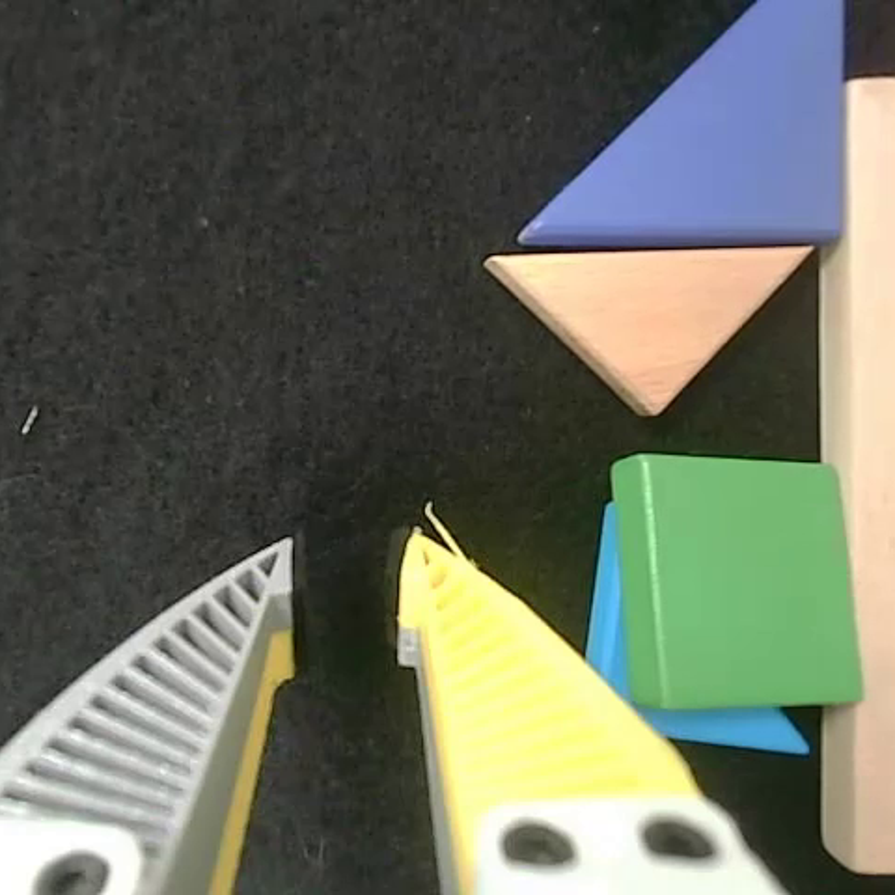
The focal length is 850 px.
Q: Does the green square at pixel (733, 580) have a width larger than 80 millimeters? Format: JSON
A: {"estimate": false}
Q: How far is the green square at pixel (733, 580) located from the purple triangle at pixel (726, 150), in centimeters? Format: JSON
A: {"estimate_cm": 6.4}
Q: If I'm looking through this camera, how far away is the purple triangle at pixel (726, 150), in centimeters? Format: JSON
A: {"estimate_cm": 12.8}
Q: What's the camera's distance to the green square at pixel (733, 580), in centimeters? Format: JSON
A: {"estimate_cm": 12.3}
